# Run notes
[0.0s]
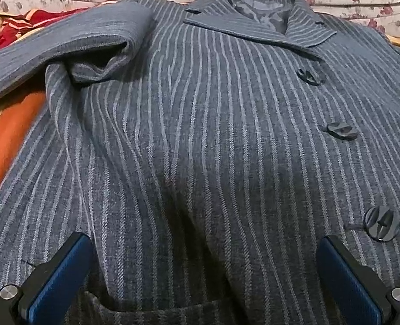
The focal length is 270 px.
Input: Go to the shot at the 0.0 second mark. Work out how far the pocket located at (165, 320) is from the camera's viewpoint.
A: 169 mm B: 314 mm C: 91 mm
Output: C
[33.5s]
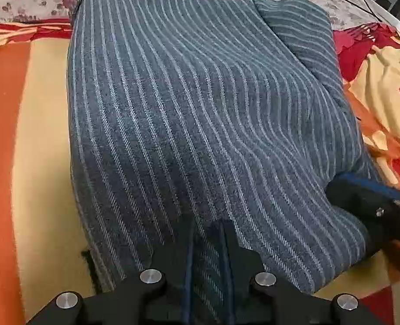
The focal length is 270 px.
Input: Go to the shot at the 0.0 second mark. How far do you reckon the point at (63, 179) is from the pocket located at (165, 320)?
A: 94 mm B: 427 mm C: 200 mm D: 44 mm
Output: A
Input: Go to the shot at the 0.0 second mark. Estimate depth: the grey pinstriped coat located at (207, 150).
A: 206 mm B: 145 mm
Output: B
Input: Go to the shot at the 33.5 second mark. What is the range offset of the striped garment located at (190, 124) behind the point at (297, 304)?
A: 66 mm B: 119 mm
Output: A
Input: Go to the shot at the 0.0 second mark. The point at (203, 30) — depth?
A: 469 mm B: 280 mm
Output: B
